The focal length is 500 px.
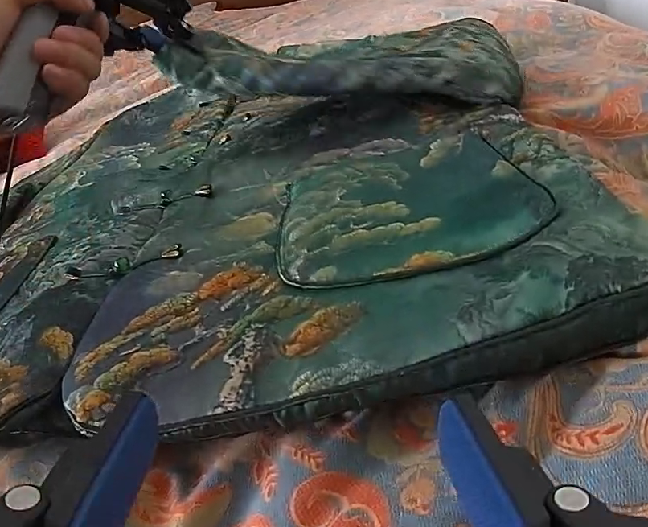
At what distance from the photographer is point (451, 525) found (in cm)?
13.6

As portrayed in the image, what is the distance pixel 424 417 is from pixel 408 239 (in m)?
0.086

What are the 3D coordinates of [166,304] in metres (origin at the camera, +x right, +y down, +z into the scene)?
(-0.077, 0.020, 0.234)

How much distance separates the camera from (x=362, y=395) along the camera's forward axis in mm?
164

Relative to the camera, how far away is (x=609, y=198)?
0.212 m

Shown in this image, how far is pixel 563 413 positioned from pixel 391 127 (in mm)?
276

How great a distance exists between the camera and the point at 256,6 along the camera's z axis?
69.51 inches

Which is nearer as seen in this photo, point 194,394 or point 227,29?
point 194,394

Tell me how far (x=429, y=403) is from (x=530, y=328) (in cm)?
4.6

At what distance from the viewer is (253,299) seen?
0.220m

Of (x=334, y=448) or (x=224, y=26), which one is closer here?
(x=334, y=448)

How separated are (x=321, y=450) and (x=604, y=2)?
221.3cm

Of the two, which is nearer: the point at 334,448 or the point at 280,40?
the point at 334,448

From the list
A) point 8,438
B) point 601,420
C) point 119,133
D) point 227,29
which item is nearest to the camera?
point 601,420

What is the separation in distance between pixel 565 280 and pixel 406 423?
0.078m

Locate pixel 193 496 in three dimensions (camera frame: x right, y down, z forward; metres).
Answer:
(-0.051, 0.094, 0.179)

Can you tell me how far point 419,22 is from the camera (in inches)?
29.55

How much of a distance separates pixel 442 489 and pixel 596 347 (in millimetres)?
77

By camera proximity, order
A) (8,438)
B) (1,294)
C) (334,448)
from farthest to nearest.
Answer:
1. (1,294)
2. (8,438)
3. (334,448)

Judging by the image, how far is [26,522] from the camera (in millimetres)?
61

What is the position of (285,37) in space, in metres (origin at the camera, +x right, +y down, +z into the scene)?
(-0.087, -0.534, 1.086)

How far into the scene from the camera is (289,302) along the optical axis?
211mm

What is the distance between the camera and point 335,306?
198 millimetres
